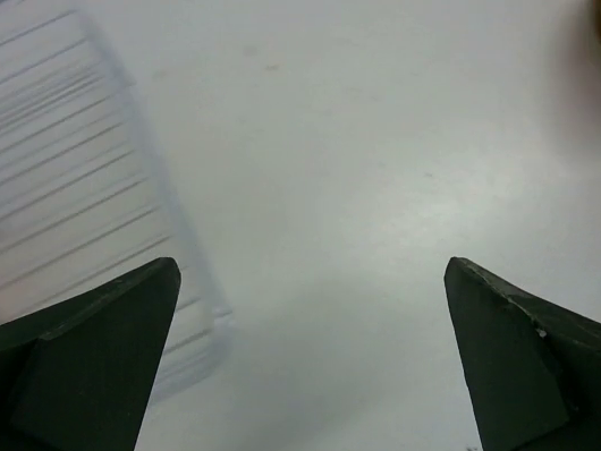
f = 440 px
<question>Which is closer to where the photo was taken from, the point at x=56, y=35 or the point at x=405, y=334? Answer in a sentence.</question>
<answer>Depth-wise, of the point at x=56, y=35 and the point at x=405, y=334, the nearer is the point at x=405, y=334.</answer>
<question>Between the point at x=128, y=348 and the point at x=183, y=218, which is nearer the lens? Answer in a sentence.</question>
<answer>Depth-wise, of the point at x=183, y=218 and the point at x=128, y=348, the nearer is the point at x=128, y=348.</answer>
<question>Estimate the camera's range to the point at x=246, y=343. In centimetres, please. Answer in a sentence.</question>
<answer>The point at x=246, y=343 is at a depth of 38 centimeters.</answer>
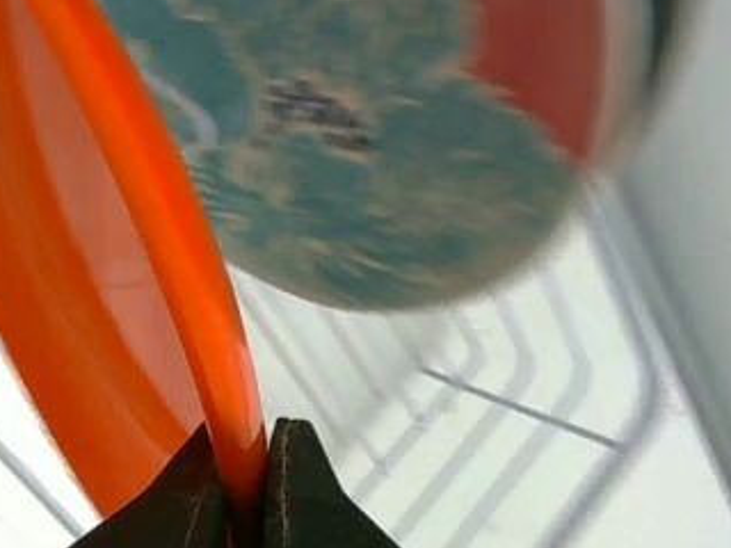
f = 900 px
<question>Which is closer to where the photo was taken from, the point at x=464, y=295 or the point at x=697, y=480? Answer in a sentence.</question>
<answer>Depth-wise, of the point at x=464, y=295 and the point at x=697, y=480, the nearer is the point at x=464, y=295.</answer>
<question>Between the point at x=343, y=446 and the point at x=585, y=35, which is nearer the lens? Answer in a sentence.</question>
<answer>Depth-wise, of the point at x=585, y=35 and the point at x=343, y=446, the nearer is the point at x=585, y=35.</answer>
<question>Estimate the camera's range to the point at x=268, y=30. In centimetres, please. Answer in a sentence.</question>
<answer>The point at x=268, y=30 is at a depth of 25 centimeters.</answer>
